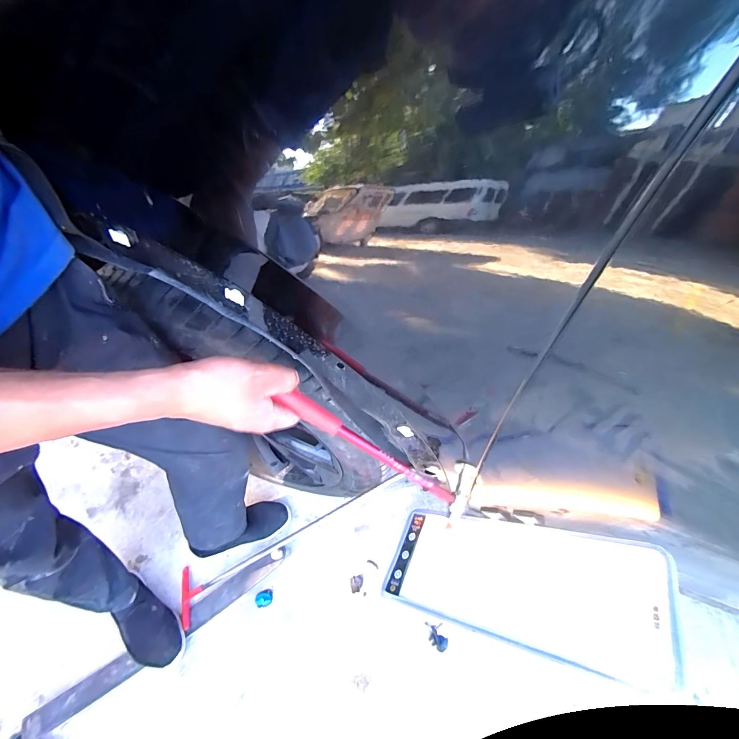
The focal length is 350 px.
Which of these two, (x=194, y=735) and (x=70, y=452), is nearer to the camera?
(x=194, y=735)

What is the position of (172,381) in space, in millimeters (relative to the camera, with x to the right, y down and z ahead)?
(-158, 10, 278)

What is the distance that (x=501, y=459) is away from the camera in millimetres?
419

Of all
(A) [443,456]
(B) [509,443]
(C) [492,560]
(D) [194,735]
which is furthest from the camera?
(D) [194,735]

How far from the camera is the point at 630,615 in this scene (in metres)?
0.443

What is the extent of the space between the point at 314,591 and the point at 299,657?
0.138 m

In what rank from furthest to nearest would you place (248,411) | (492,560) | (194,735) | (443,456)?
(194,735) → (492,560) → (443,456) → (248,411)

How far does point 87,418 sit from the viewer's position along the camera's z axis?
24.4cm

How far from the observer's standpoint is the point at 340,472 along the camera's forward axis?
2.320ft

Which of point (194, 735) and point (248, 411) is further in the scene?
point (194, 735)

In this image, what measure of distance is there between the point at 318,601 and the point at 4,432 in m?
0.878

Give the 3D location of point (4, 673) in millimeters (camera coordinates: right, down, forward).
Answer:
(-833, 694, 792)

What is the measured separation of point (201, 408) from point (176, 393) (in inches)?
1.15

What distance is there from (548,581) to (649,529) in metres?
0.159

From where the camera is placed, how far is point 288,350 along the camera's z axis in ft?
1.271

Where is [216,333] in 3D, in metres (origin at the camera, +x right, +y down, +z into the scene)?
(-0.208, -0.049, 0.472)

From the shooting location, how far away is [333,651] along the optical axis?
847 millimetres

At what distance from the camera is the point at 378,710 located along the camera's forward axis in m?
0.793

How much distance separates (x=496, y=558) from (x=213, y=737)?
2.410 ft

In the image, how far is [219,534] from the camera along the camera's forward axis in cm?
77.1

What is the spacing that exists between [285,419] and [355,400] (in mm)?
96

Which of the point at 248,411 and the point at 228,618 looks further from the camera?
the point at 228,618

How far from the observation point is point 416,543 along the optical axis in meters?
0.647
